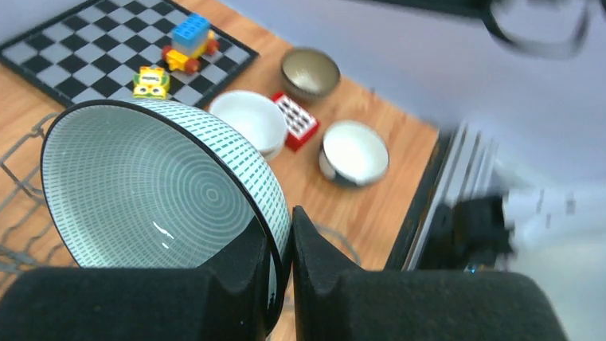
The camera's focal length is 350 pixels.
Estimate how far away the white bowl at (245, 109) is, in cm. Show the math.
Actual span: about 11.7 cm
Edges: (225, 93), (284, 143)
Span in pixels = sqrt((284 - 225)^2 + (143 - 93)^2) = 77 px
Depth = focal length * actual span / span in pixels = 350 * 11.7 / 77 = 53.2 cm
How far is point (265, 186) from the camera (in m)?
0.109
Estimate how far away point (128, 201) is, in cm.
16.3
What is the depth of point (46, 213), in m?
0.452
